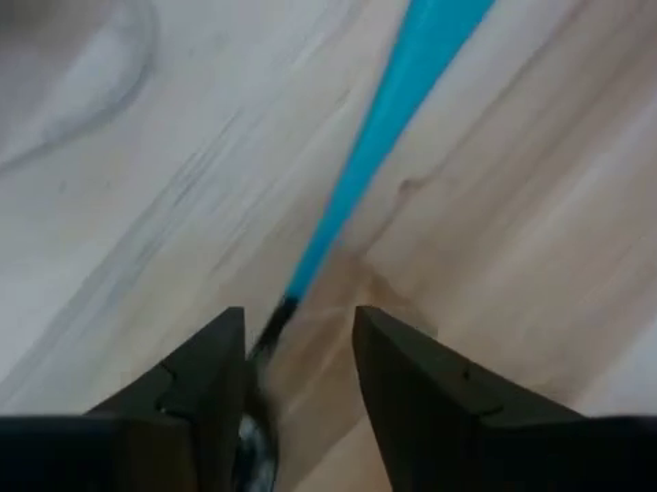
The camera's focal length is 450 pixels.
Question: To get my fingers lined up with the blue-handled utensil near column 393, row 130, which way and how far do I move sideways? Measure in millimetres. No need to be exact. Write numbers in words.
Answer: twenty-six millimetres right

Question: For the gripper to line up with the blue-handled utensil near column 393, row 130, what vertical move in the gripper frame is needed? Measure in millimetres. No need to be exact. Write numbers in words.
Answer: forty-four millimetres up

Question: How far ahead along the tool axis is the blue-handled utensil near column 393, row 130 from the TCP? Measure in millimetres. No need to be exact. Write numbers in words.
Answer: thirty-three millimetres

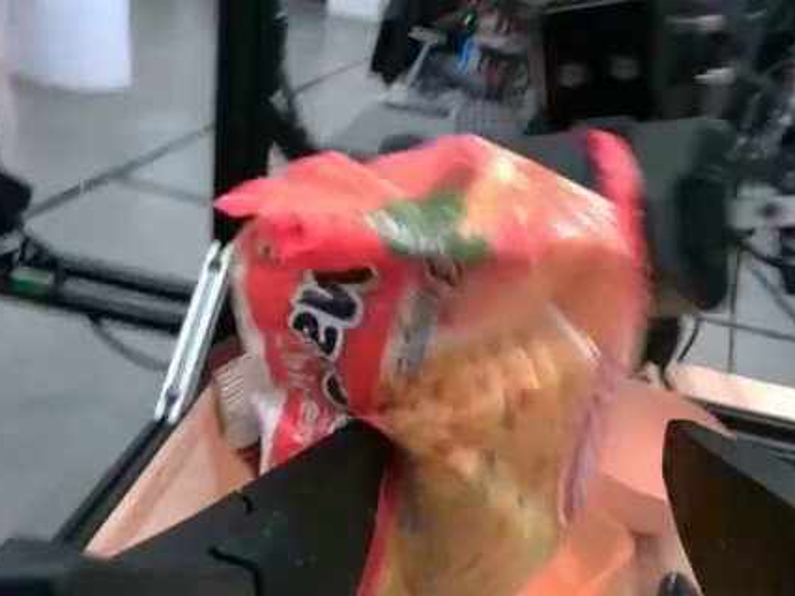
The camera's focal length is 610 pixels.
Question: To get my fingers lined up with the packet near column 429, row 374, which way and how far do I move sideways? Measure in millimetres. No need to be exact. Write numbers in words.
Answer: seventeen millimetres left

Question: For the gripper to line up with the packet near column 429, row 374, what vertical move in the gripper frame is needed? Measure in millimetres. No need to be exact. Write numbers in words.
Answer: fifteen millimetres up

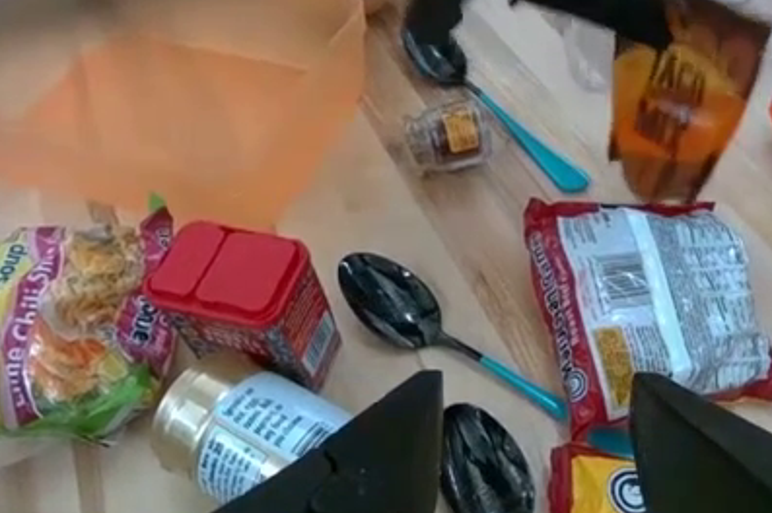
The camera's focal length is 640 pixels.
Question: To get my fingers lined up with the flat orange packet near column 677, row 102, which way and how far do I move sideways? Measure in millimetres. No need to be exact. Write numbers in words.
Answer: ninety-four millimetres right

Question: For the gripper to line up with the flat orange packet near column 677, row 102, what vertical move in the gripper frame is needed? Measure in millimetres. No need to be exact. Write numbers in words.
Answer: thirty-one millimetres up

